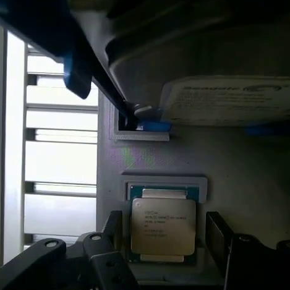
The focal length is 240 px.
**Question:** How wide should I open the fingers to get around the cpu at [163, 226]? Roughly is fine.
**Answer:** Around 4cm across.

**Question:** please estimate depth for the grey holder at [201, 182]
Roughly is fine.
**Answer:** 15cm from the camera.

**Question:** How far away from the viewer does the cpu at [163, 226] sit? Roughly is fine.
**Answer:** 15cm or so.

